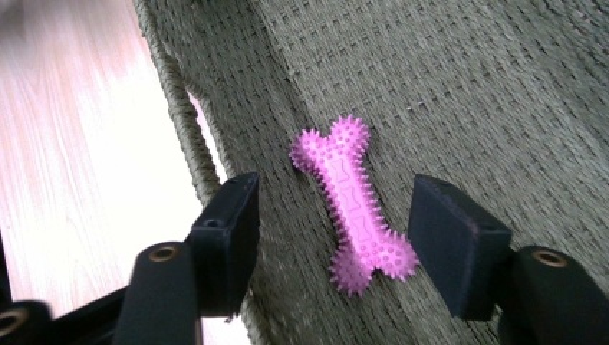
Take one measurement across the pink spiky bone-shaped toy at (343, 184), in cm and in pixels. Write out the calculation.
True size ≈ 9.3 cm
Opposite edges: (326, 136), (374, 269)
Size in the image = sqrt((374 - 326)^2 + (269 - 136)^2) = 141 px
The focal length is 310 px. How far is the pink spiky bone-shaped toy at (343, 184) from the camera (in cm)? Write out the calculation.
Distance = focal length * true size / size in the image = 310 * 9.3 / 141 = 20.4 cm
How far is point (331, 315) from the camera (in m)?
0.22
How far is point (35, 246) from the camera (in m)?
0.28
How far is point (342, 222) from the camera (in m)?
0.20
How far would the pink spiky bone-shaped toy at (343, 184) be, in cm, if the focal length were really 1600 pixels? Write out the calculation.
Distance = focal length * true size / size in the image = 1600 * 9.3 / 141 = 105.5 cm
